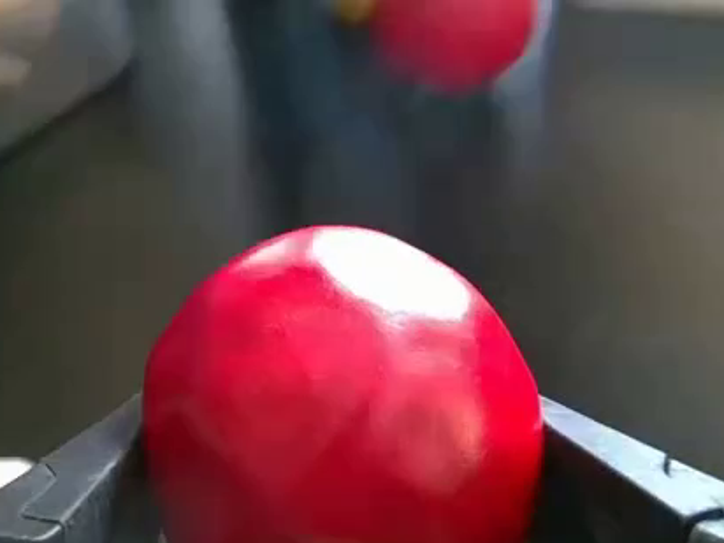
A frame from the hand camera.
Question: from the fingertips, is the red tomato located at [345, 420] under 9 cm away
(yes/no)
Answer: Yes

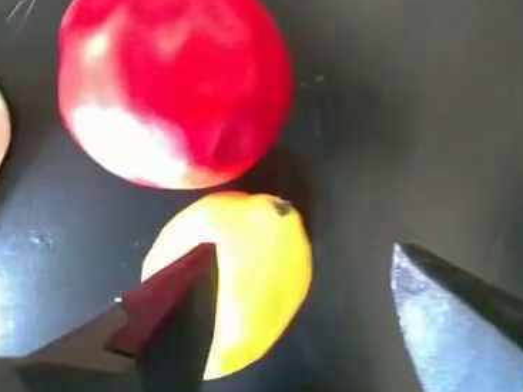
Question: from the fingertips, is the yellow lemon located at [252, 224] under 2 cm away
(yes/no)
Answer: No

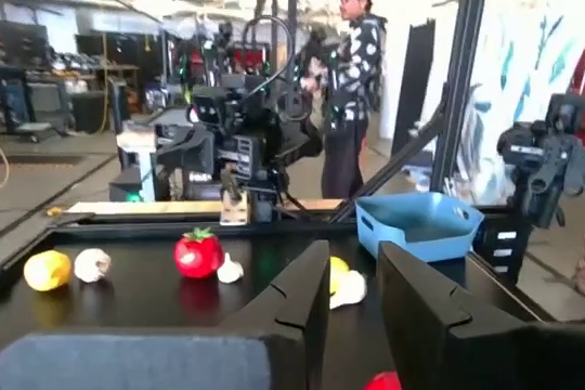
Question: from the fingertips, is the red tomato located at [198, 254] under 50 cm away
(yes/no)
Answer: Yes

